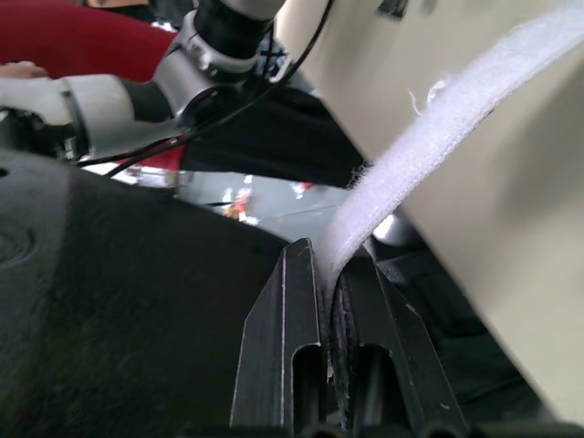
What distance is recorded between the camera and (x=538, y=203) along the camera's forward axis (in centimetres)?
15.2

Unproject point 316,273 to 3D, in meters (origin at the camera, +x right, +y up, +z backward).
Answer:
(0.005, -0.010, -0.075)

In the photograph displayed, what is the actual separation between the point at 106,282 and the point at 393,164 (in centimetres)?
15.8

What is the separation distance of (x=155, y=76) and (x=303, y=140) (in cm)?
57.7

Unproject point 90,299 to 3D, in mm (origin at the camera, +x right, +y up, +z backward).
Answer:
(-93, -35, -165)

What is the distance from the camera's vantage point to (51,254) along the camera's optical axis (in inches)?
6.75

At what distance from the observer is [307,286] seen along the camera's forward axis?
2.80 inches

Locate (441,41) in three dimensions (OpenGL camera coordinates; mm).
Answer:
(88, 106, -207)

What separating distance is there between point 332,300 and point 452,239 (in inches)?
5.58

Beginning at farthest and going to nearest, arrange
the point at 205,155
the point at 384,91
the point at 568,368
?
1. the point at 205,155
2. the point at 384,91
3. the point at 568,368

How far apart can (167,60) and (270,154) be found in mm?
546

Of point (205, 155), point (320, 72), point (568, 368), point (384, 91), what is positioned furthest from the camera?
point (205, 155)

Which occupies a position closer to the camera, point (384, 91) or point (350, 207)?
point (350, 207)

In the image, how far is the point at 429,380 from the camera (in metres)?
0.059

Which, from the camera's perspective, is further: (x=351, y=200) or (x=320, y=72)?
(x=320, y=72)

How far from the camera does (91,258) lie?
0.585ft

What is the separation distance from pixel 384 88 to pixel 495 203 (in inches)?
4.82

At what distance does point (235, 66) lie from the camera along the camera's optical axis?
11.97 inches

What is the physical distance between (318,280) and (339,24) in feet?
0.988

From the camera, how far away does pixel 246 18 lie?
26.9 cm

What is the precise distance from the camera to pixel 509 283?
0.163 metres

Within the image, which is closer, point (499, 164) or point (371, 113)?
point (499, 164)

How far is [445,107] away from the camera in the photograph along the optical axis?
0.222ft
